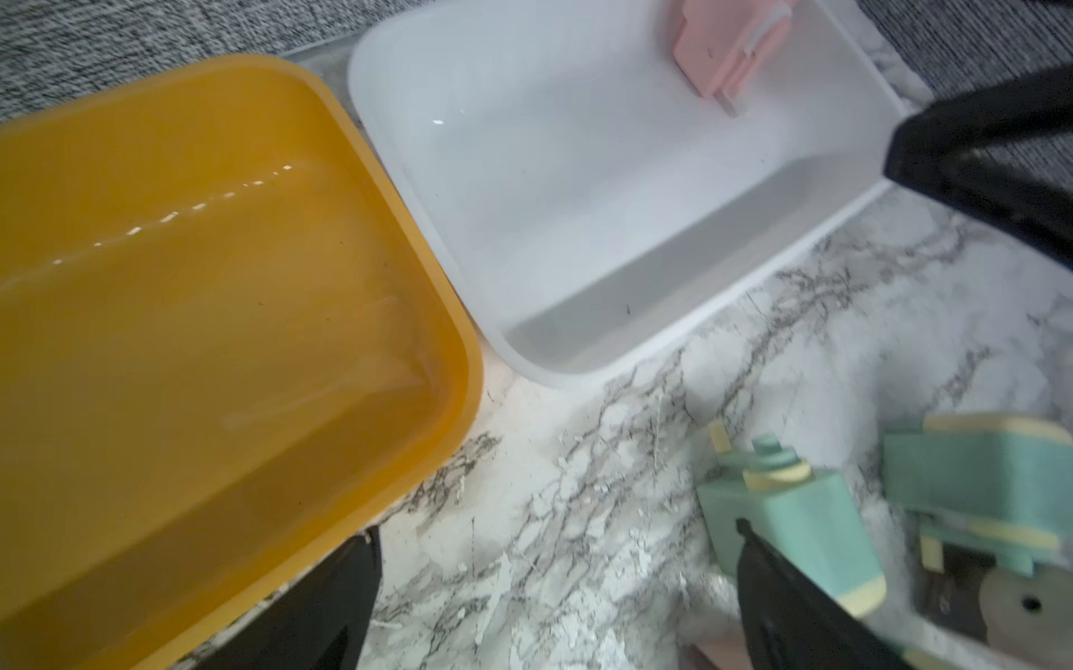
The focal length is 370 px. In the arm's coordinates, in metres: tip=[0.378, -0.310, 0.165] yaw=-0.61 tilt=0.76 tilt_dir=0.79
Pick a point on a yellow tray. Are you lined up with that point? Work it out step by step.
Yellow tray: pixel (240, 354)
Going straight down, the gripper lands at: (508, 494)
Offset right in the image ≈ -0.168 m
Offset up in the image ≈ 0.079 m
Image right, in the arm's axes = (cos(yaw), sin(yaw)) = (cos(-0.61), sin(-0.61)) = (0.820, -0.573)
Image up, in the arm's axes = (-sin(yaw), cos(yaw)) = (0.573, 0.820)
Move = offset right × image right + offset up × image up = -0.168 × (0.820, -0.573) + 0.079 × (0.573, 0.820) = (-0.092, 0.161) m
New position = tip + move = (0.378, -0.310) + (-0.092, 0.161) = (0.286, -0.149) m
Distance to move = √((-0.092)² + 0.161²) = 0.185 m
Lined up (within 0.02 m)? 0.185 ≥ 0.02, so no
